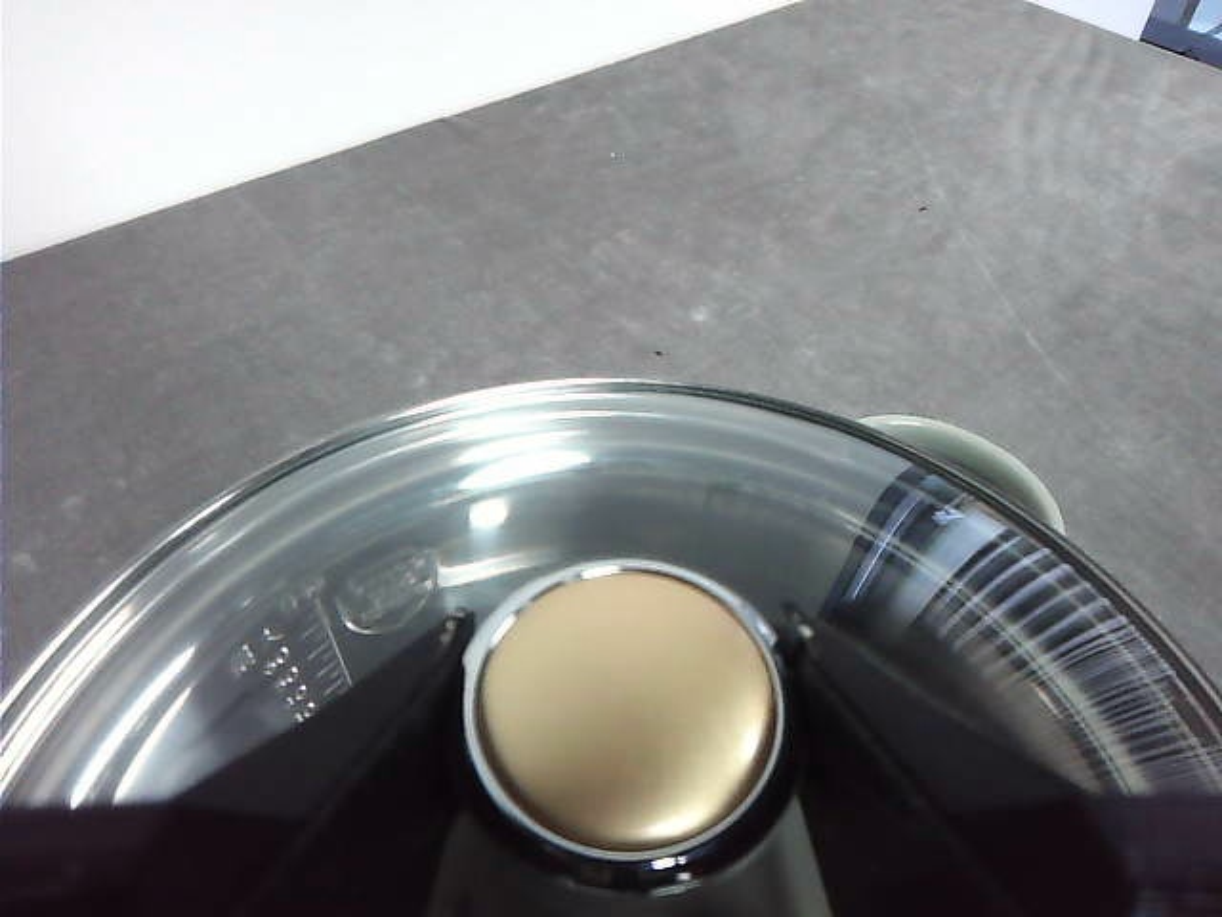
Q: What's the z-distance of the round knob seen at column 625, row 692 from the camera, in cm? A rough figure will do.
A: Somewhere near 11 cm.
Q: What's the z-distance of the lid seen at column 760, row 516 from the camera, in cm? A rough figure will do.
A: Somewhere near 20 cm.
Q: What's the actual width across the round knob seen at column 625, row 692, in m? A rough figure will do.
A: About 0.04 m across.
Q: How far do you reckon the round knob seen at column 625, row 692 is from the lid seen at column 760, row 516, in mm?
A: roughly 102 mm
